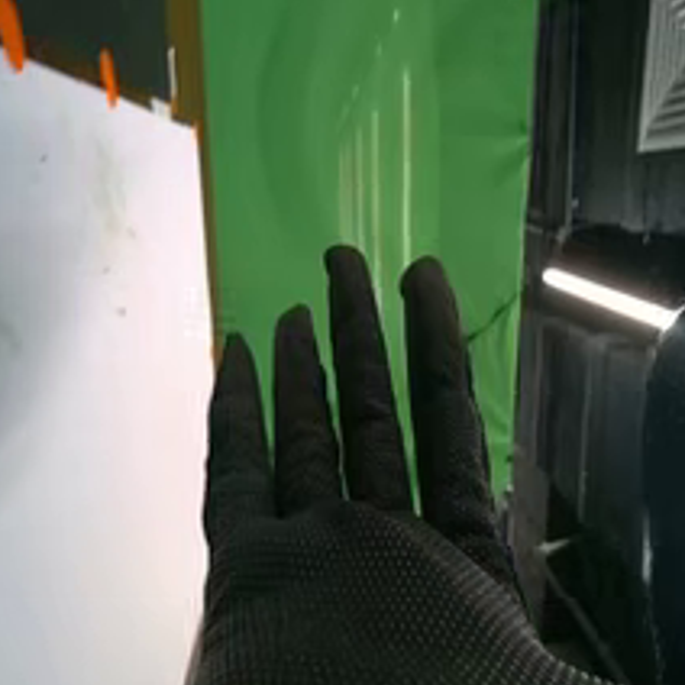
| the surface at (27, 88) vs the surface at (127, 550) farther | surface at (127, 550) |
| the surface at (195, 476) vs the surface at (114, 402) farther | surface at (195, 476) |
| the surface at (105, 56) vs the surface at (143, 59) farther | surface at (143, 59) |
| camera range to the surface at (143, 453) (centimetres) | 30.0 |
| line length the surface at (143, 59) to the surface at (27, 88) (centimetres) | 14.1 |
